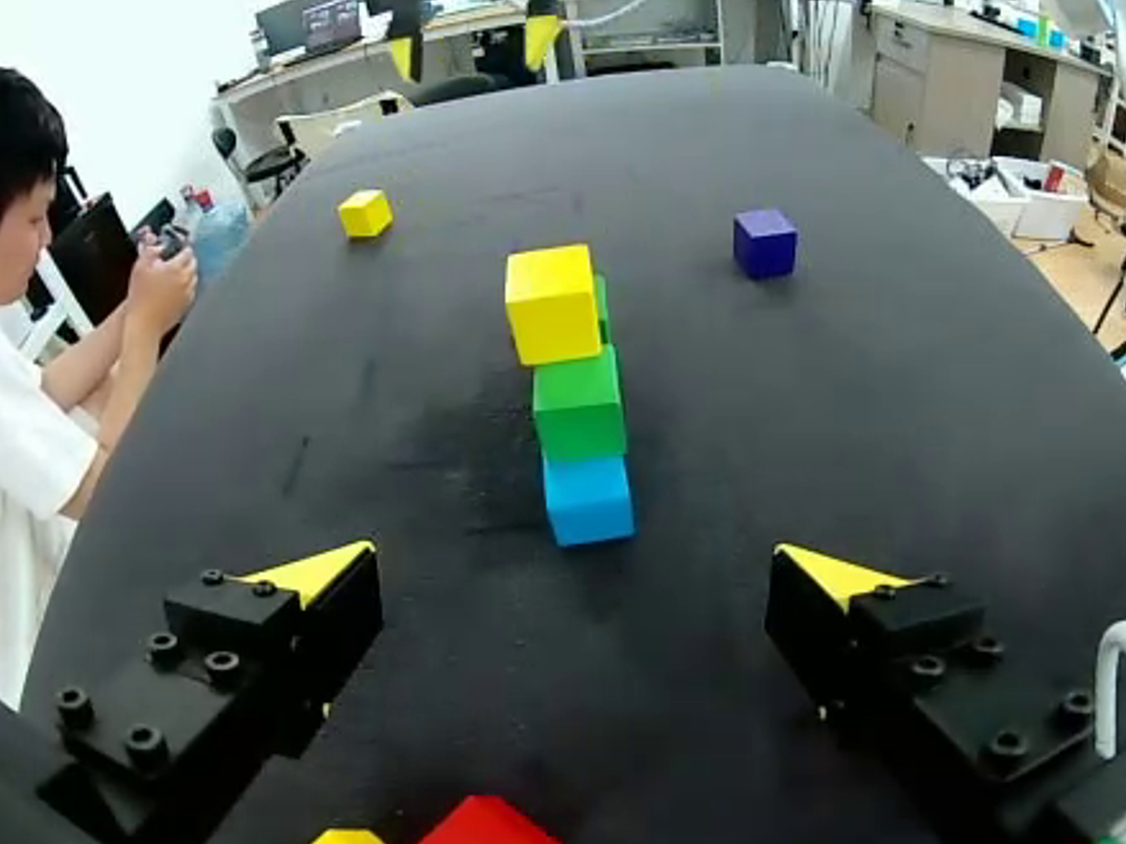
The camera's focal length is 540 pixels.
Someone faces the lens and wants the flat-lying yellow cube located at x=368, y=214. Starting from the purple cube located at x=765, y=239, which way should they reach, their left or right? right
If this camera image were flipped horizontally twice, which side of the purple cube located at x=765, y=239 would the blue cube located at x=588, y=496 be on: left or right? left
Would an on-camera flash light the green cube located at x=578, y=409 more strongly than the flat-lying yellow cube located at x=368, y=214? yes
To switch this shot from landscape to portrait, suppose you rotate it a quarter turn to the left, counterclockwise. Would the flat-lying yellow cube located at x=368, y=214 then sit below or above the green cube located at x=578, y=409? below
